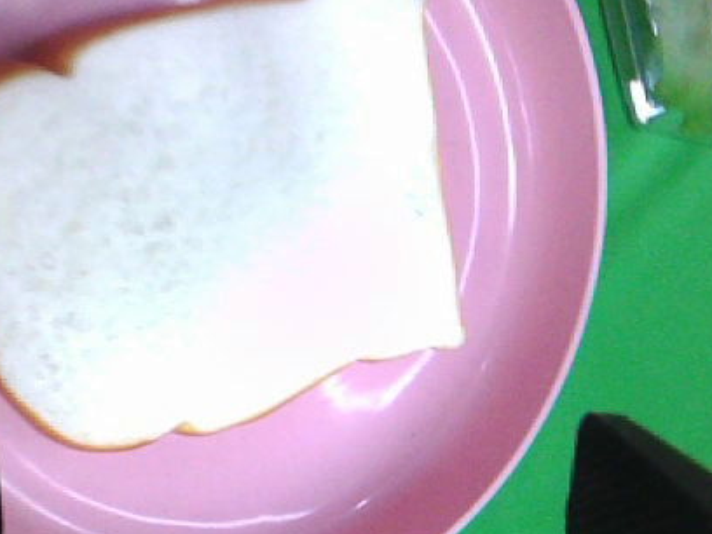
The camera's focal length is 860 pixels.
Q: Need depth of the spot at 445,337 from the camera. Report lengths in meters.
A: 0.254 m
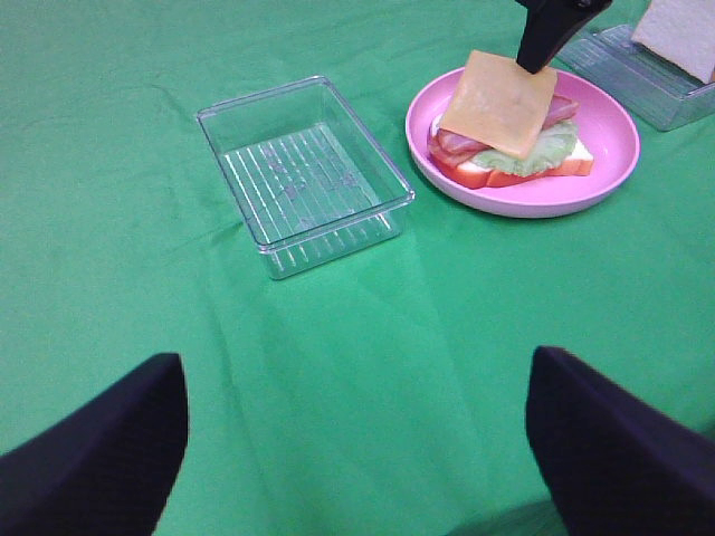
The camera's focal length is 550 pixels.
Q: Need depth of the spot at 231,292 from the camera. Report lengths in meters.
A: 0.437 m
